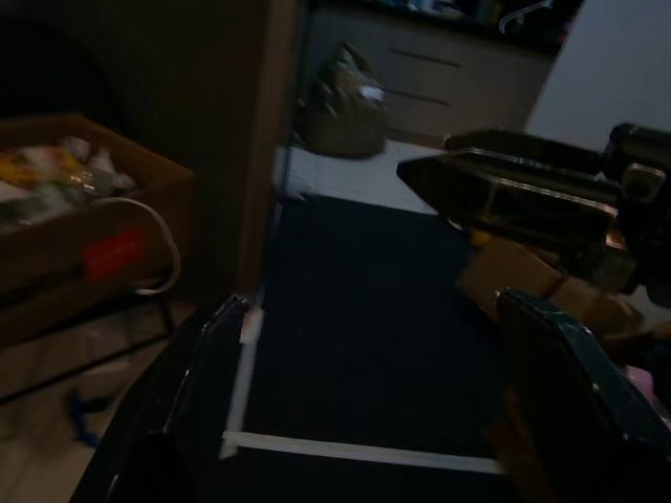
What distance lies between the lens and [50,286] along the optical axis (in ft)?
1.800

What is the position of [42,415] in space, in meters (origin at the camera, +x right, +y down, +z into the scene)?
(-0.593, 0.333, 0.844)

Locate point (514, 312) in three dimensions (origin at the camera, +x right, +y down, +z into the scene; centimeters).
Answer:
(4.1, 1.5, 9.9)

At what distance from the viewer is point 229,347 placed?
95mm

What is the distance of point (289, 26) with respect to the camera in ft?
2.689

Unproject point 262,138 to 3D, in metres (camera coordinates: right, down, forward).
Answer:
(-0.164, -0.240, 0.918)

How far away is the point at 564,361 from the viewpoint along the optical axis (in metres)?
0.077

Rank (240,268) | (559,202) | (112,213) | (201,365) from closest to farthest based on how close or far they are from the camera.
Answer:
(201,365) < (559,202) < (112,213) < (240,268)

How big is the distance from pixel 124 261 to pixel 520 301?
0.648 metres

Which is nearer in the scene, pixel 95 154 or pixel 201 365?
pixel 201 365

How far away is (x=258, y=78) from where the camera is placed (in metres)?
0.858

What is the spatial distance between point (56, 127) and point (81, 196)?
305 mm

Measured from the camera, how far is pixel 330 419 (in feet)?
3.106

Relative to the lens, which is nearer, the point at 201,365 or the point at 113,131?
the point at 201,365

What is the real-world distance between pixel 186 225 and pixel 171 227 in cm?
3.7

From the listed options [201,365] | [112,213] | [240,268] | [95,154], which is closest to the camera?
[201,365]

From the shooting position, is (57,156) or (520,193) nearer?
(520,193)

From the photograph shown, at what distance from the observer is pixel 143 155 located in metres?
0.754

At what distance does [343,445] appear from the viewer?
90.2cm

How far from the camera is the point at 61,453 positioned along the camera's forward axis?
80.4 cm

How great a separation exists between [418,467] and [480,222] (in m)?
0.894

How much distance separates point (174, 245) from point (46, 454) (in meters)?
0.486

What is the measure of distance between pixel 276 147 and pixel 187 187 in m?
0.286
